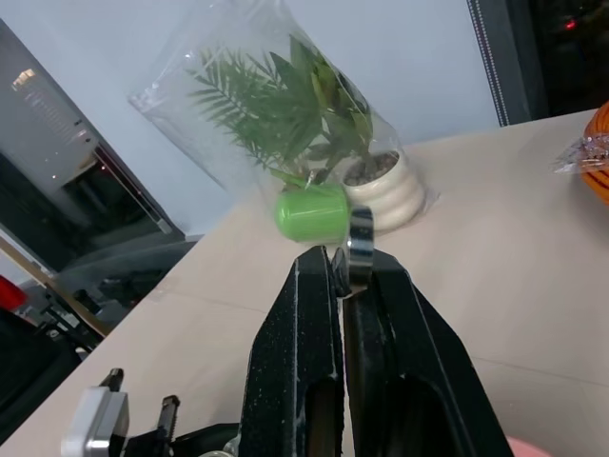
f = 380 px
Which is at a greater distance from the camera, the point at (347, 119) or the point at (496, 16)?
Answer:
the point at (496, 16)
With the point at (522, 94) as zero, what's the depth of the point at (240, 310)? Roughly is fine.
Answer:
-6 inches
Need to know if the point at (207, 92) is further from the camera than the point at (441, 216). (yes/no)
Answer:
no
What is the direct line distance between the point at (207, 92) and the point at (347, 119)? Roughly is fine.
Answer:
6 inches
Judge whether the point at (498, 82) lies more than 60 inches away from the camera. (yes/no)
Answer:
no
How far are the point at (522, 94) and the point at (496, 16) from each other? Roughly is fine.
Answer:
6 inches
